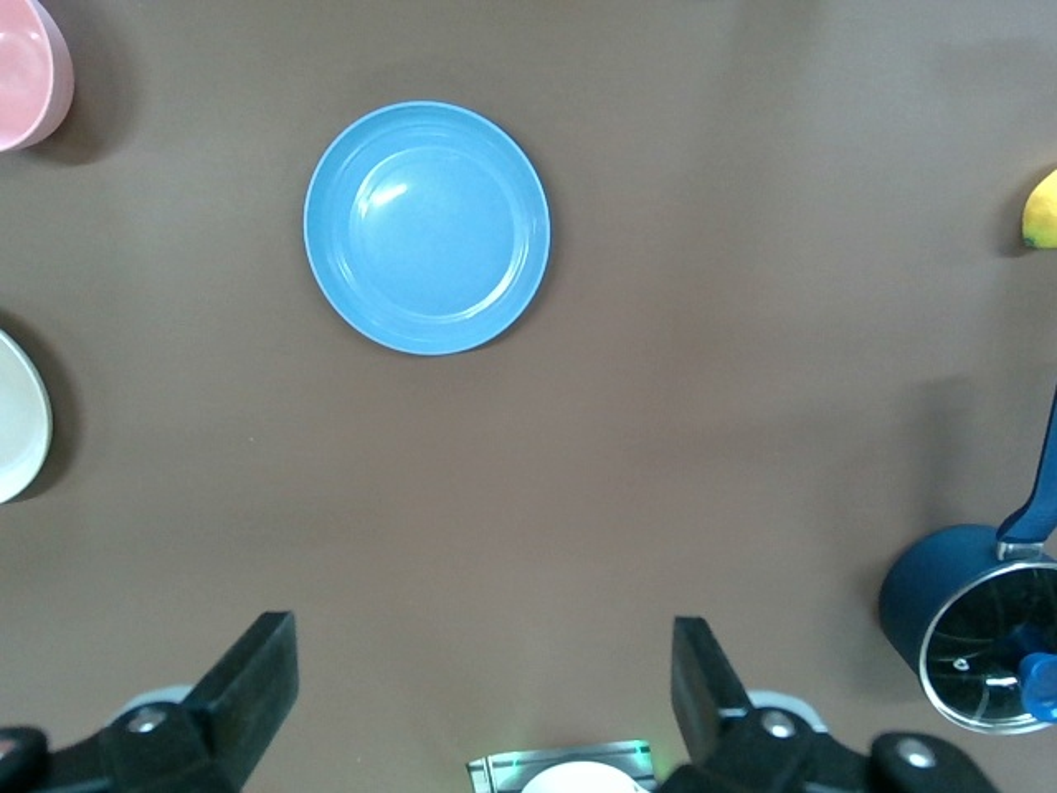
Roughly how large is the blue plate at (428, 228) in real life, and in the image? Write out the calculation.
Real size ≈ 20.1 cm
Edges: (336, 137), (517, 318)
Apparent size = √((517 - 336)² + (318 - 137)²) = 256 px
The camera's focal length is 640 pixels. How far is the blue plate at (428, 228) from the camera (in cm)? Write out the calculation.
Depth = focal length × real size / apparent size = 640 × 20.1 / 256 = 50.2 cm
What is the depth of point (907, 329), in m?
0.550
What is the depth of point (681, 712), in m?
0.139
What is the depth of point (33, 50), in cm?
49.9
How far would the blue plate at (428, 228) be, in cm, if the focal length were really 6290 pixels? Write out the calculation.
Depth = focal length × real size / apparent size = 6290 × 20.1 / 256 = 493.9 cm
